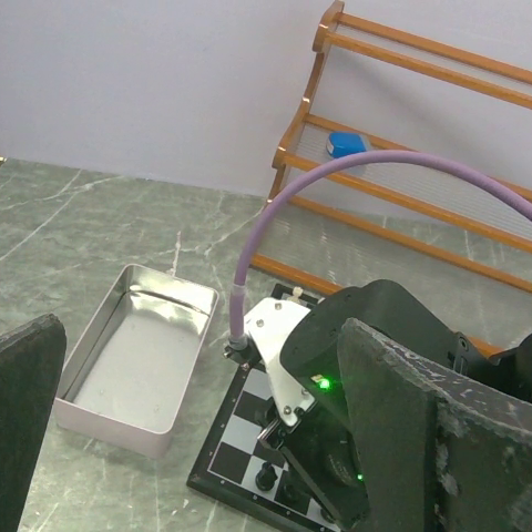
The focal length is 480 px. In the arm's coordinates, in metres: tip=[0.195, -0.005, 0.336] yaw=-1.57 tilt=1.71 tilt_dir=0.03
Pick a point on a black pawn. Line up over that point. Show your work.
Black pawn: pixel (267, 473)
Spot straight below the gripper: below the picture
Gap right in the picture ≈ 0.111 m
Gap up in the picture ≈ 0.096 m
Picture right, in the arm's axes = (cos(yaw), sin(yaw)) = (cos(-1.57), sin(-1.57)) = (0.001, -1.000)
Picture up, in the arm's axes = (-sin(yaw), cos(yaw)) = (1.000, 0.001)
Move = gap right * picture right + gap up * picture up = 0.111 * (0.001, -1.000) + 0.096 * (1.000, 0.001) = (0.096, -0.111) m
Target = tip + move = (0.195, -0.005) + (0.096, -0.111) = (0.291, -0.116) m
Distance to move = sqrt(0.096^2 + (-0.111)^2) = 0.147 m
Lined up to begin with (within 0.02 m)? 0.147 >= 0.02, so no
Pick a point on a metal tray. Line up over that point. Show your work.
Metal tray: pixel (133, 357)
Spot straight below the gripper: below the picture
Gap right in the picture ≈ -0.027 m
Gap up in the picture ≈ 0.221 m
Picture right, in the arm's axes = (cos(yaw), sin(yaw)) = (cos(-1.57), sin(-1.57)) = (0.001, -1.000)
Picture up, in the arm's axes = (-sin(yaw), cos(yaw)) = (1.000, 0.001)
Move = gap right * picture right + gap up * picture up = -0.027 * (0.001, -1.000) + 0.221 * (1.000, 0.001) = (0.221, 0.027) m
Target = tip + move = (0.195, -0.005) + (0.221, 0.027) = (0.416, 0.022) m
Distance to move = sqrt(0.221^2 + 0.027^2) = 0.223 m
Lined up to begin with (within 0.02 m)? 0.223 >= 0.02, so no
